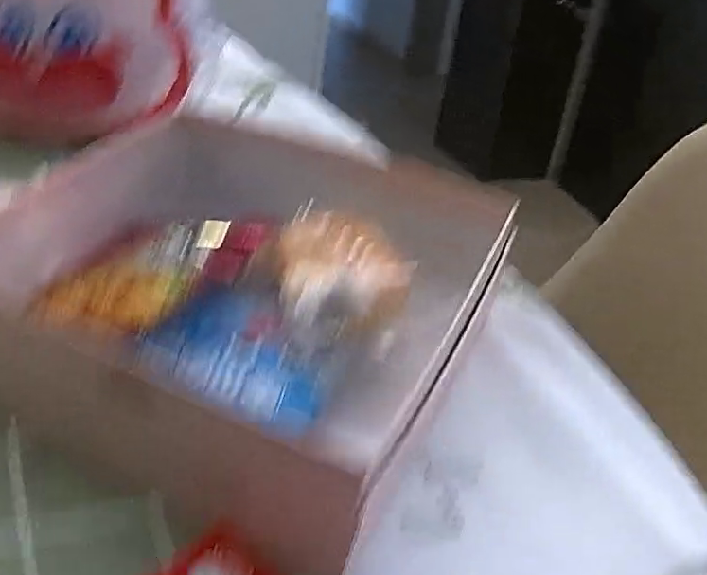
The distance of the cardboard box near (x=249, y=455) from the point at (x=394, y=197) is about 185 millimetres.
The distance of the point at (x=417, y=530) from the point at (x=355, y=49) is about 3340 millimetres.
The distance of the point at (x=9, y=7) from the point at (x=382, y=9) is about 3089 millimetres.
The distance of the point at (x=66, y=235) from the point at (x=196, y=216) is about 90 millimetres.
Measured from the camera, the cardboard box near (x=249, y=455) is 213 millimetres away.
